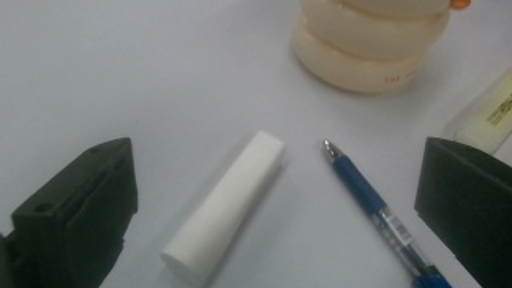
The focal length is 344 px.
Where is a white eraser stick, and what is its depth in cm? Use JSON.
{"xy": [223, 205], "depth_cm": 17.2}
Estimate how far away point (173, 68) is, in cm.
25.9
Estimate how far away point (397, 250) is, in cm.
18.1
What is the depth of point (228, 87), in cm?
25.1
